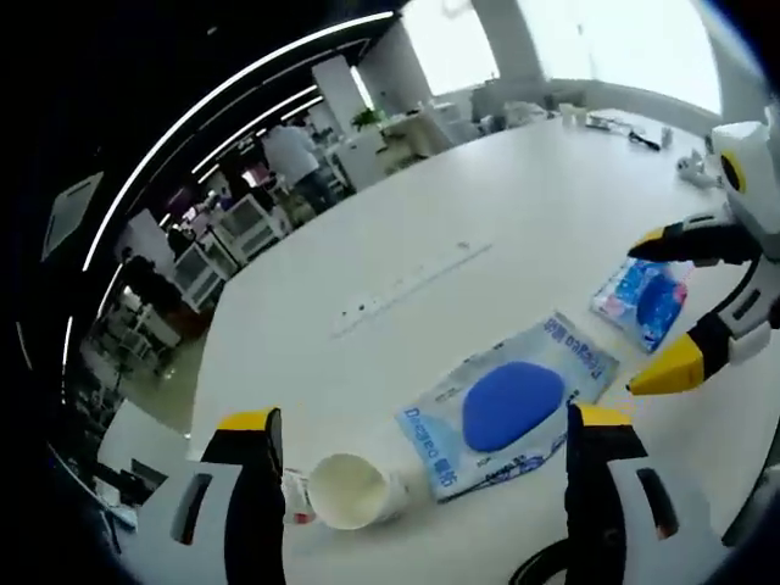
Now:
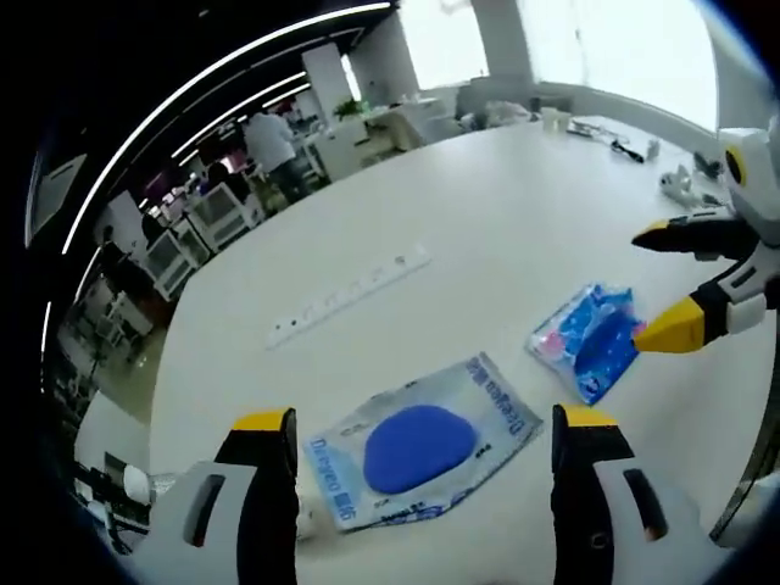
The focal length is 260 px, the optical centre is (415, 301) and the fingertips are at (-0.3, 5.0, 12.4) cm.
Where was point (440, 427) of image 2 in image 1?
[531, 380]
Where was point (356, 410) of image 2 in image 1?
[449, 375]
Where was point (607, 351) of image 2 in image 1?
[655, 309]
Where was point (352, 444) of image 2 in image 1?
[446, 409]
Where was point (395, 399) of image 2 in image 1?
[486, 360]
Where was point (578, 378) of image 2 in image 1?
[640, 327]
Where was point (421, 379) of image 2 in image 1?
[506, 340]
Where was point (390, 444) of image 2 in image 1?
[486, 403]
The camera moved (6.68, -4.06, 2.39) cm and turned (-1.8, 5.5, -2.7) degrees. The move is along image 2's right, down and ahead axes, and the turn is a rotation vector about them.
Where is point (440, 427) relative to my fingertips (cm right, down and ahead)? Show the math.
Same point in image 1: (531, 380)
Lens distortion: too large to triangulate
Estimated depth ≈ 22.1 cm
Right of the camera ≈ 2.3 cm
Down from the camera ≈ 11.7 cm
From the fingertips = (right, down, depth) - fingertips = (2.3, 11.7, 22.1) - (-0.3, 5.0, 12.4) = (2.6, 6.7, 9.7) cm
Is that point where the fingertips would close? no
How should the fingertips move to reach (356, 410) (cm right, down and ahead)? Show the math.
Same point in image 1: (449, 375)
Lens distortion: too large to triangulate
Estimated depth ≈ 24.6 cm
Right of the camera ≈ -6.1 cm
Down from the camera ≈ 11.2 cm
From the fingertips = (right, down, depth) - fingertips = (-6.1, 11.2, 24.6) - (-0.3, 5.0, 12.4) = (-5.8, 6.2, 12.2) cm
Is that point where the fingertips would close? no
